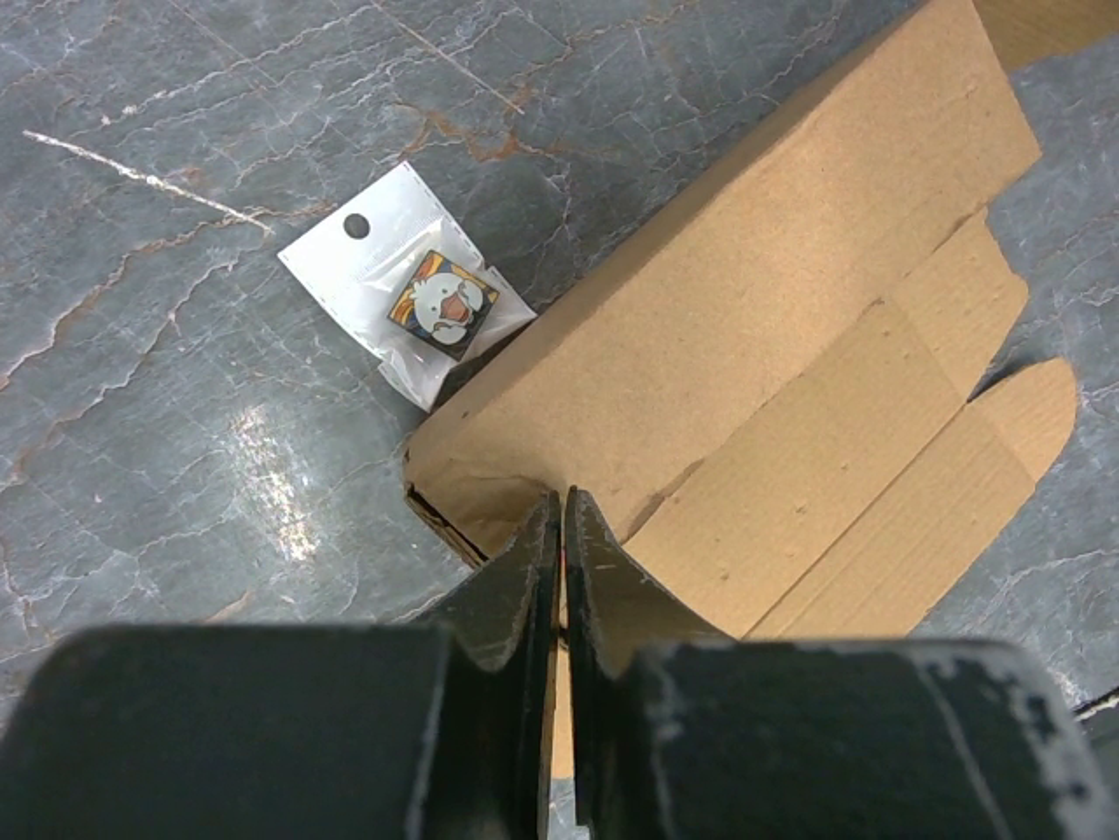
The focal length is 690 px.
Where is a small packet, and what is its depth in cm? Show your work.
Pixel: (390, 263)
Opposite edges: (341, 208), (469, 359)
Span in the image = √((469 - 341)² + (359 - 208)²) = 198 px
Real span ≈ 6.1 cm
Depth = focal length · real span / span in the image = 690 · 6.1 / 198 = 21.3 cm
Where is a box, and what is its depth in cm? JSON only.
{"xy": [756, 380], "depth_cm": 16.1}
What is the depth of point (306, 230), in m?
0.213
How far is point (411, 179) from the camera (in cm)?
21.8
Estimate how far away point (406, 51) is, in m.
0.215
